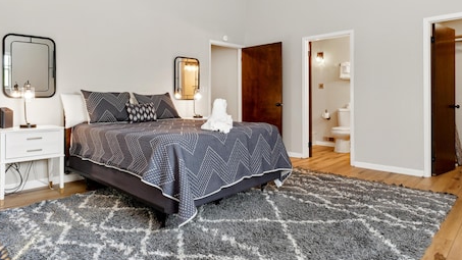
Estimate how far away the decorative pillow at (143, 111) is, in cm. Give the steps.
Edges: (126, 113), (155, 111)
Physical size ≈ 33.5 cm
Size in pixels = √((155 - 126)² + (113 - 111)²) = 29 px
Focal length ≈ 330 px
Depth = focal length · physical size / size in pixels = 330 · 33.5 / 29 = 381.2 cm
